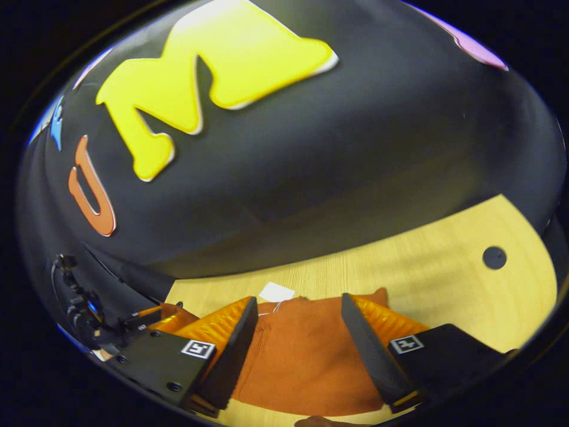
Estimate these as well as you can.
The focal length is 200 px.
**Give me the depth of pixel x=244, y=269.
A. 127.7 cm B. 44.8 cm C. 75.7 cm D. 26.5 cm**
B

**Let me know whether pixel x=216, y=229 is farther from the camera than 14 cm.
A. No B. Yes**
B

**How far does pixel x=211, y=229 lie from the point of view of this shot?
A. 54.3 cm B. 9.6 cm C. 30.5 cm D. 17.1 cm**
C

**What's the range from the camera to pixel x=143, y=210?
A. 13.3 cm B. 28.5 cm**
B

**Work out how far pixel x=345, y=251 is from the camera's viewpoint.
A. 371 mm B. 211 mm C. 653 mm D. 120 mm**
A

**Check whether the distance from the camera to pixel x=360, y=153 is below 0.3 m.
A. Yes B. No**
A

